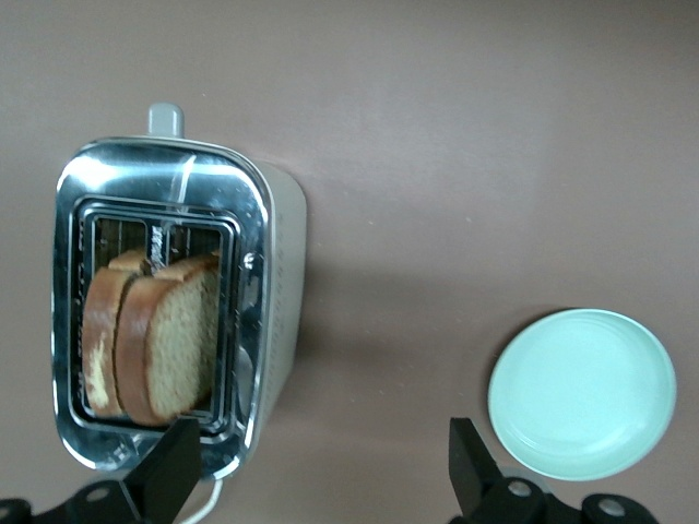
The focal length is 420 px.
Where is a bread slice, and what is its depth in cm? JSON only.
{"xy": [168, 322], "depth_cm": 27.1}
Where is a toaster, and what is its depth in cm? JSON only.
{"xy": [173, 197], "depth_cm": 27.9}
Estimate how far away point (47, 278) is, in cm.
48.1
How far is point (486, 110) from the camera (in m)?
0.44
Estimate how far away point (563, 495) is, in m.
0.50
